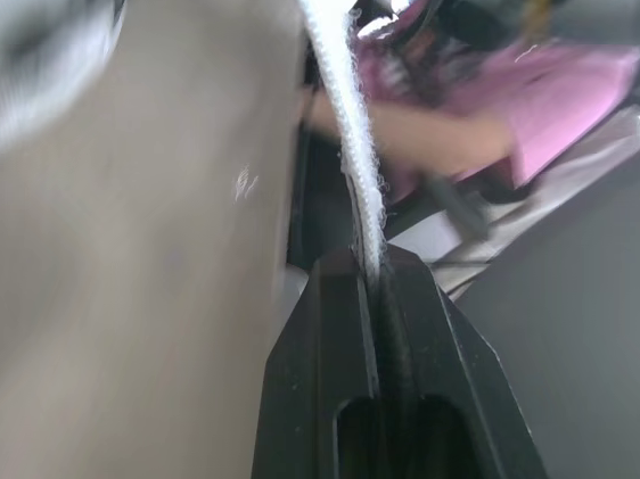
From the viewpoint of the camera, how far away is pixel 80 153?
0.537 ft

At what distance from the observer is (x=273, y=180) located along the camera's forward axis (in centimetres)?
24.3

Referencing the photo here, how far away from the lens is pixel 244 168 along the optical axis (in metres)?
0.229

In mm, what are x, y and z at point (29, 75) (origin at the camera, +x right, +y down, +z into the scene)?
(-103, -58, 159)

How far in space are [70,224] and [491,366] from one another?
0.140m

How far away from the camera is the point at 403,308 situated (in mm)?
67

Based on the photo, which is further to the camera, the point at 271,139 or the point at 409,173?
the point at 409,173

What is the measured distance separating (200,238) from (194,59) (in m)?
0.106

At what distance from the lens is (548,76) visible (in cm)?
78.1

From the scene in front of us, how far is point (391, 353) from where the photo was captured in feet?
0.216

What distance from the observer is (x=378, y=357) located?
2.74 inches

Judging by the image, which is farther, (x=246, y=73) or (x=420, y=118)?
(x=420, y=118)

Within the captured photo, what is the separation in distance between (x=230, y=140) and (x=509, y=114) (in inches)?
26.95

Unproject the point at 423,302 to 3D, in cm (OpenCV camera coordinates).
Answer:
(1.6, 0.9, 6.8)

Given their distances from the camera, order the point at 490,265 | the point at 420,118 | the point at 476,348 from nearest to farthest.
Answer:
1. the point at 476,348
2. the point at 490,265
3. the point at 420,118

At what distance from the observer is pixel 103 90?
183 mm

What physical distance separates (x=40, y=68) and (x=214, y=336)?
11.7cm

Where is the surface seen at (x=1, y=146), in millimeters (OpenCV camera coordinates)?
(-101, -30, 143)

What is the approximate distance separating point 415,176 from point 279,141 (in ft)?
2.104

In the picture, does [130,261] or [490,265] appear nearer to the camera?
[130,261]

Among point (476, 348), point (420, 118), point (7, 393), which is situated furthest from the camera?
point (420, 118)

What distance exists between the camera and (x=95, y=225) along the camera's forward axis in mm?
156
